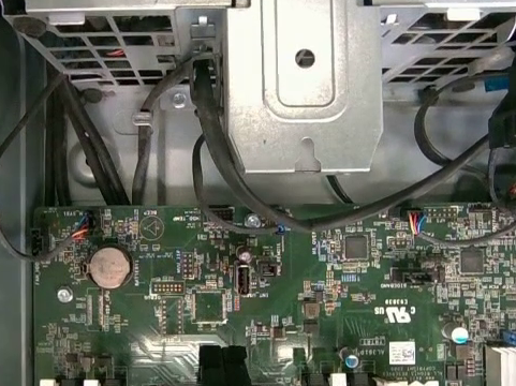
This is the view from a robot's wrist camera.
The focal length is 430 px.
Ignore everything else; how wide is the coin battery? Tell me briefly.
I'd say 2.2 cm.
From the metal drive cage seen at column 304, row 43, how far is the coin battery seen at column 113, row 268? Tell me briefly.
I get 13.4 cm.
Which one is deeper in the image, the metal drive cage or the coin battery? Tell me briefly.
Looks like the coin battery.
